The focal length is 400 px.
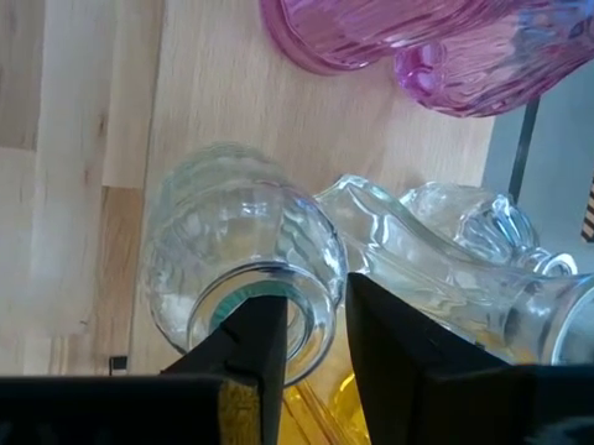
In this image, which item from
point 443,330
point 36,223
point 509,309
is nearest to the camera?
point 443,330

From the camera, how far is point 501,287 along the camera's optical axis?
0.120 metres

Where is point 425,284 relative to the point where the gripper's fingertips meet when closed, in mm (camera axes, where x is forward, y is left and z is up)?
(36, -40, -4)

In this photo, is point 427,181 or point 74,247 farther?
point 74,247

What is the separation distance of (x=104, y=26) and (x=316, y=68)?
18.0cm

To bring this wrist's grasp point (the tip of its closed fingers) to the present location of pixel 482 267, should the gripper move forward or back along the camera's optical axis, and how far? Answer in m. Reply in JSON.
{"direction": "forward", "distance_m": 0.023}

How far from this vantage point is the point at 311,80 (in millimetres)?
191

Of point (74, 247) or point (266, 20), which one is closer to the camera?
point (266, 20)

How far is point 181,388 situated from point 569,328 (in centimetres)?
10.2

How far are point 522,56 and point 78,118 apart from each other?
0.269 metres

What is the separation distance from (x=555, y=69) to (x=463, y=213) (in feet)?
0.226

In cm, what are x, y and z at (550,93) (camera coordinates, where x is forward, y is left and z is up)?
(169.7, -104.4, 53.4)

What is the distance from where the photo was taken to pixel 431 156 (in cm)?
23.0

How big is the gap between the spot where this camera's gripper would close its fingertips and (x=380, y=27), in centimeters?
8.9

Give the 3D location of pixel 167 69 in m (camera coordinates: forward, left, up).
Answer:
(0.164, 0.054, 0.063)

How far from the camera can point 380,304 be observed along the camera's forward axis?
0.085 m

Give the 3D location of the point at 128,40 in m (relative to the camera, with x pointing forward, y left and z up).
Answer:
(0.280, 0.121, 0.131)

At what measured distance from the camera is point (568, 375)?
3.7 centimetres

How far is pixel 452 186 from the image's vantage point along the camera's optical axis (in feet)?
0.702

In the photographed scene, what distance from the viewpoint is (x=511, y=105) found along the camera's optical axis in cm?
17.7

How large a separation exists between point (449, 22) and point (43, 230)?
284 millimetres

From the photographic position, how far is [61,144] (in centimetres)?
27.4

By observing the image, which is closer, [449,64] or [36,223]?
[449,64]

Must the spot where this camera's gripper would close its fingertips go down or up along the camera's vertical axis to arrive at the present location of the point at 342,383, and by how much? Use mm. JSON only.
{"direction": "down", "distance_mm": 73}

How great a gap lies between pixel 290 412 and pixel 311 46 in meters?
0.154

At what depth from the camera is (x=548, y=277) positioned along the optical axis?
4.36 inches

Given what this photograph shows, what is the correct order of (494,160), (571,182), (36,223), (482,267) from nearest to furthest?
(482,267)
(36,223)
(494,160)
(571,182)
